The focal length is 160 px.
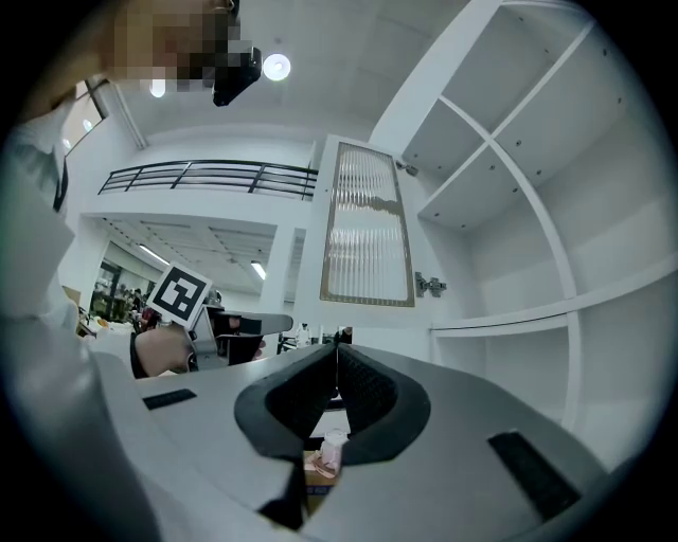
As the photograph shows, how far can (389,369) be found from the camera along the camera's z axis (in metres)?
0.070

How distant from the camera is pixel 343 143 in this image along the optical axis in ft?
1.619

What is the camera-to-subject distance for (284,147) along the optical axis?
2581mm

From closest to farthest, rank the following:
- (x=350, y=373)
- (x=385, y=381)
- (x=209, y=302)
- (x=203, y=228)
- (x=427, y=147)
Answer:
1. (x=385, y=381)
2. (x=350, y=373)
3. (x=209, y=302)
4. (x=427, y=147)
5. (x=203, y=228)

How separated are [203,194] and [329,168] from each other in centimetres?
238.0

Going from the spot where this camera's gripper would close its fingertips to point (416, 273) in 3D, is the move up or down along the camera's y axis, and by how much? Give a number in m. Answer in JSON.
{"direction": "up", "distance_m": 0.041}

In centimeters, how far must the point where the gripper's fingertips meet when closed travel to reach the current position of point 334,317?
18.9

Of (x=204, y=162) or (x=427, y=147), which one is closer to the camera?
(x=427, y=147)

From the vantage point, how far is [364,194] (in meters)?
0.421

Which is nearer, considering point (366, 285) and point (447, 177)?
point (366, 285)

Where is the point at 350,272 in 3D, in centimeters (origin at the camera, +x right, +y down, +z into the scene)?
(2.2, 0.9, 33.0)

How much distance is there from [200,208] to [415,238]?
250.2cm

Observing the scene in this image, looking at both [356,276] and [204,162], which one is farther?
[204,162]

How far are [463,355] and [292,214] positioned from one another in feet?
6.617

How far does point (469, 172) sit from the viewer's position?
26.8cm

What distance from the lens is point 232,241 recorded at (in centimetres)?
264.3

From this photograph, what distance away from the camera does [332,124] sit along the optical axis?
2.459 meters

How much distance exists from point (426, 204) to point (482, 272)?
0.283 metres

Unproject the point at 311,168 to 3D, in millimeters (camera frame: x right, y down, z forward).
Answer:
(-492, -1768, 2552)

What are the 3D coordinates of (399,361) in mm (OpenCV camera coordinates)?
(34, 52, 79)

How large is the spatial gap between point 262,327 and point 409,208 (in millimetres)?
476

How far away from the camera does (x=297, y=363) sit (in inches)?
3.04

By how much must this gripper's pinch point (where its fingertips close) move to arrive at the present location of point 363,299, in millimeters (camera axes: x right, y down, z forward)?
(56, 9, 211)

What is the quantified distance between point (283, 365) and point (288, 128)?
12.645ft

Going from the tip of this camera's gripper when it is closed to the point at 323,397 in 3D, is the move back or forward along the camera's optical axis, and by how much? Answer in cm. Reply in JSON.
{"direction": "back", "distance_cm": 2.0}

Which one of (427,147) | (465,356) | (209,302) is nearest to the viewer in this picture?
(209,302)

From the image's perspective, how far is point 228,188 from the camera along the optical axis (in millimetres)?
2018
